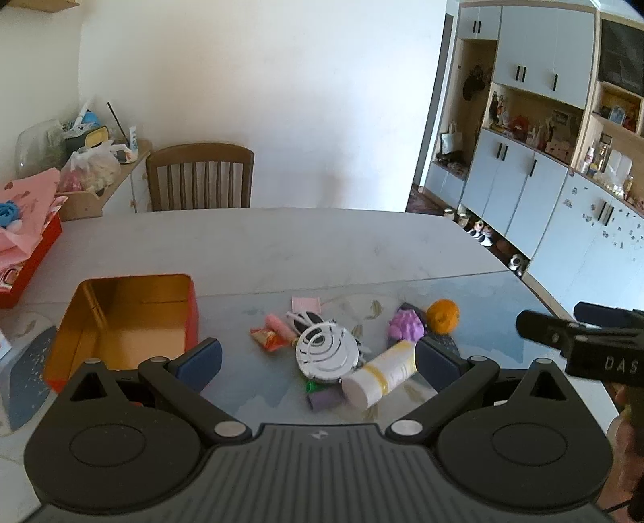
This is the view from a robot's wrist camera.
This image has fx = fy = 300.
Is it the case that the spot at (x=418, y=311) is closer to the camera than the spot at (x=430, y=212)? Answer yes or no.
Yes
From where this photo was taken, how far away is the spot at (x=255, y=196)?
Somewhere near 1.34 m.
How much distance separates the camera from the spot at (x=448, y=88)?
It's roughly 2.53 m from the lens.
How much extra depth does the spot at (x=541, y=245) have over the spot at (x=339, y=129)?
Roughly 0.54 m farther from the camera.
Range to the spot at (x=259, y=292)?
It's 0.47 m away.
